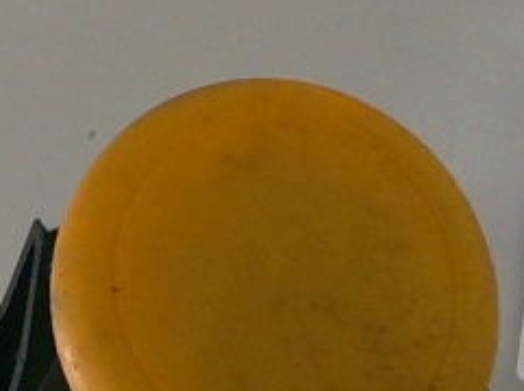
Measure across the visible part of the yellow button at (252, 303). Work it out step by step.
Physical span ≈ 3.6 cm
Edges: (53, 303), (494, 303)
Apparent span = 494 − 53 = 441 px
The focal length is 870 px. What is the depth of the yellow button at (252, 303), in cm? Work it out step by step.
Distance = focal length × physical span / apparent span = 870 × 3.6 / 441 = 7.1 cm
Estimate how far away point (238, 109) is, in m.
0.075
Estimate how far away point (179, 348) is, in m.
0.067
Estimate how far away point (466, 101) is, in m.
0.796
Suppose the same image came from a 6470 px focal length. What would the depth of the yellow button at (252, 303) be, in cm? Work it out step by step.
Distance = focal length × physical span / apparent span = 6470 × 3.6 / 441 = 52.8 cm
